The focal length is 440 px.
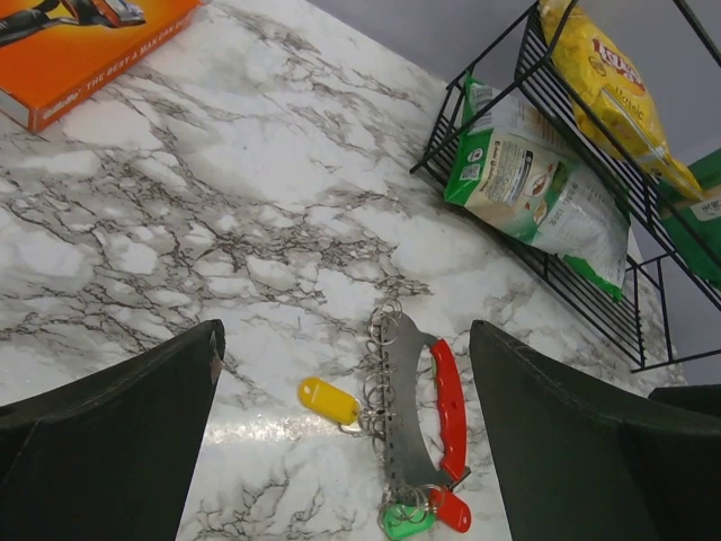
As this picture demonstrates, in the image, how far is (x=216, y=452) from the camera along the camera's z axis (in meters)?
0.26

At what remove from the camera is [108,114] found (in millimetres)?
300

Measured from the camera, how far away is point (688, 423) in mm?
67

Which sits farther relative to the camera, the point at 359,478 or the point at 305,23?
the point at 305,23

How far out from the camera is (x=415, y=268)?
0.42 metres

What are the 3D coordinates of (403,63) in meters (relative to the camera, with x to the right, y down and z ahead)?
(0.051, -0.269, 0.556)

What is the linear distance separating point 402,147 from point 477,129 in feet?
0.27

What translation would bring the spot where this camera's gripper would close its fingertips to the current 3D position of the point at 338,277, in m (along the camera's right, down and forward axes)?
(-0.014, -0.017, 0.215)

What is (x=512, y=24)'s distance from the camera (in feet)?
1.71

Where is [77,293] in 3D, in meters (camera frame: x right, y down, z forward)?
(-0.163, 0.010, 0.248)

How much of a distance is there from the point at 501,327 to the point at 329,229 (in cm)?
21.9

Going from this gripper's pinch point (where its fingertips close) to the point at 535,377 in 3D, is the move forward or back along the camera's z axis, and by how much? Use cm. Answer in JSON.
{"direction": "back", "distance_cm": 5.4}

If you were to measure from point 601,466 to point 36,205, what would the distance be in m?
0.30

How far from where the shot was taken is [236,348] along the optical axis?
291 millimetres

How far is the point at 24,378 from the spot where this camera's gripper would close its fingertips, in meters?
0.18

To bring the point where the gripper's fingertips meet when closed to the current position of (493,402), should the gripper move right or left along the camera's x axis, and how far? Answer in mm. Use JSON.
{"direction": "right", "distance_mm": 44}

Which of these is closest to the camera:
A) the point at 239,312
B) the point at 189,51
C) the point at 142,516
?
the point at 142,516

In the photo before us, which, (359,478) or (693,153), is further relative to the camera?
(693,153)

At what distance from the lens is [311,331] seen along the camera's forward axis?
1.082 feet

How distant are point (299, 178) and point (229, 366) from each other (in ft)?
0.57

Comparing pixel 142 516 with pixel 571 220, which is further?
pixel 571 220

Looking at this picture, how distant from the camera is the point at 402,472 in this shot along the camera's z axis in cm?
32.6

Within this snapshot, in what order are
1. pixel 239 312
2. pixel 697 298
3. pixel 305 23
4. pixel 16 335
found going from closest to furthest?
pixel 16 335, pixel 239 312, pixel 305 23, pixel 697 298

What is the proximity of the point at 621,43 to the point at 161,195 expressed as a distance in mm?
599

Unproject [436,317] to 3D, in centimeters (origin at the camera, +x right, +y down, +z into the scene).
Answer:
(6.9, 3.9, 41.5)

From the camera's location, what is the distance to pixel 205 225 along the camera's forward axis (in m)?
0.31

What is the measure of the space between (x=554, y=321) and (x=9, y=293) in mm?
521
